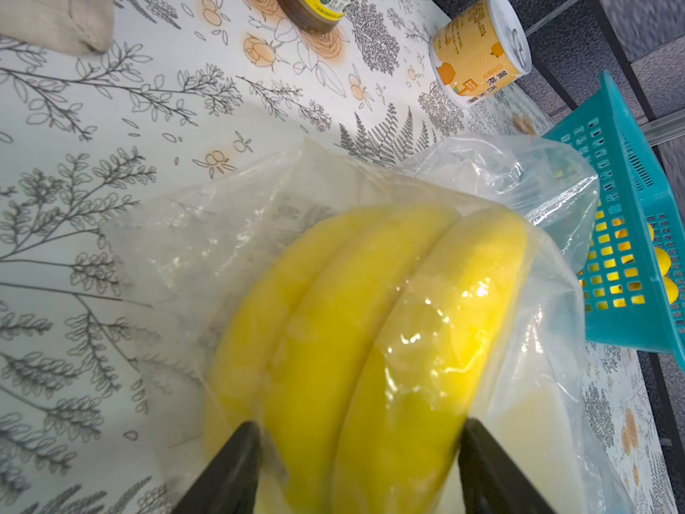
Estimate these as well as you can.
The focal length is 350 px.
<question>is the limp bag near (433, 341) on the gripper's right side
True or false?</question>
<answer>True.</answer>
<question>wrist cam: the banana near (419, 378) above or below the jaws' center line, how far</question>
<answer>Offset is 1.0 inches up.</answer>
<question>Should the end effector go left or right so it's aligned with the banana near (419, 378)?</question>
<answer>Right, I think.</answer>
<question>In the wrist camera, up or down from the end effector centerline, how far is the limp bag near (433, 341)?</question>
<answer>Approximately 1.2 inches up.</answer>
